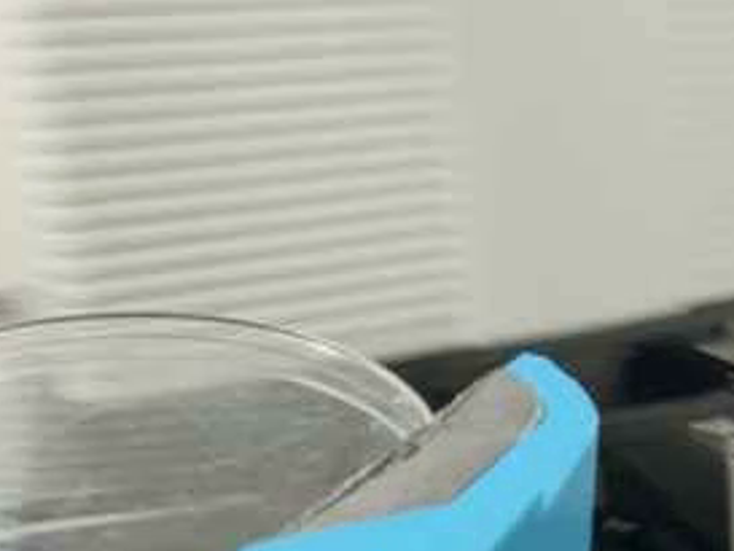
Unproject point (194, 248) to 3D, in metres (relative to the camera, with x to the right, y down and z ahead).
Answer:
(-0.051, -0.008, 0.367)

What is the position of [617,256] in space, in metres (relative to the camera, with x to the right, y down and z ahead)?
(0.084, -0.006, 0.399)

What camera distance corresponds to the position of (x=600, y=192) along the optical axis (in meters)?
0.394

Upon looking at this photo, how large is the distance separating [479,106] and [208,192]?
0.088 m

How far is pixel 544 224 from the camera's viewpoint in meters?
0.393

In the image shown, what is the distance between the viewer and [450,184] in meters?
0.384

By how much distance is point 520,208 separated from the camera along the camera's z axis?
1.282ft

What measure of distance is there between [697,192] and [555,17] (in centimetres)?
7.6

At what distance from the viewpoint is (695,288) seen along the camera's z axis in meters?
0.405

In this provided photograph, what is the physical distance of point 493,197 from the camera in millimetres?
388

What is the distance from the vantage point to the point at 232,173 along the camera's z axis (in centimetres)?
36.6

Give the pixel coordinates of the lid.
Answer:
(95, 477)

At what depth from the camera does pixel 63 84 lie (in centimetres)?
35.0
